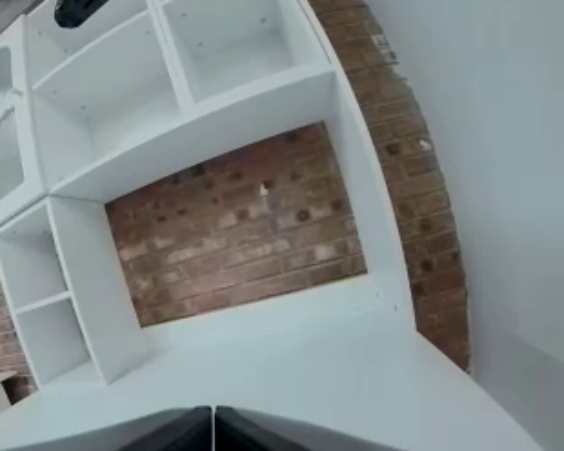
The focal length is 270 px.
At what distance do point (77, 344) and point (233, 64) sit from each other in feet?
3.34

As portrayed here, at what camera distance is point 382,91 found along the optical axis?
2.686 feet

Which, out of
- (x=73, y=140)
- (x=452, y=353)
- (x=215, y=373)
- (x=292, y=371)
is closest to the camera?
(x=292, y=371)

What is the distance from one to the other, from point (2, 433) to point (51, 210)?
535 millimetres

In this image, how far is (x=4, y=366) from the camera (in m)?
0.80

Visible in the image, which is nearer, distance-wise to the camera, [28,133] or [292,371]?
[292,371]

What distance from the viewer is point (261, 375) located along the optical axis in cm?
44.7

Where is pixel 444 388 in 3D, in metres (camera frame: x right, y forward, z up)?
(0.215, 0.295, -0.191)

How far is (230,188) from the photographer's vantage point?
815 millimetres

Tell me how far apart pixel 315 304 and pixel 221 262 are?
0.31 meters

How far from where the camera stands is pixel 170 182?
0.82 metres

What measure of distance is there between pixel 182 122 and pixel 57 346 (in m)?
0.76

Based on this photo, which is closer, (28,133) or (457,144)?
(28,133)

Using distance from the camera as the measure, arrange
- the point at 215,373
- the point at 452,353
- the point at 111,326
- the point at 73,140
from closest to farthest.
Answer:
the point at 215,373
the point at 111,326
the point at 73,140
the point at 452,353

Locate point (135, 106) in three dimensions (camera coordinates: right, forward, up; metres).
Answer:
(-0.426, 0.753, 0.384)

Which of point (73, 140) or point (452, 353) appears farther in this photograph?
point (452, 353)

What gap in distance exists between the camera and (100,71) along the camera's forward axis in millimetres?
619

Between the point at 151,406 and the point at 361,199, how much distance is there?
60.5 cm

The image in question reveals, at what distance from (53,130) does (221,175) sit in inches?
19.54

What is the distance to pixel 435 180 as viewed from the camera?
0.80 meters

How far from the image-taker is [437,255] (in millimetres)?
794

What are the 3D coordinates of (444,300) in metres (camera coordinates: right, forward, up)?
(0.502, 0.787, -0.208)

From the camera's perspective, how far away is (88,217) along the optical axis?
64.4 centimetres
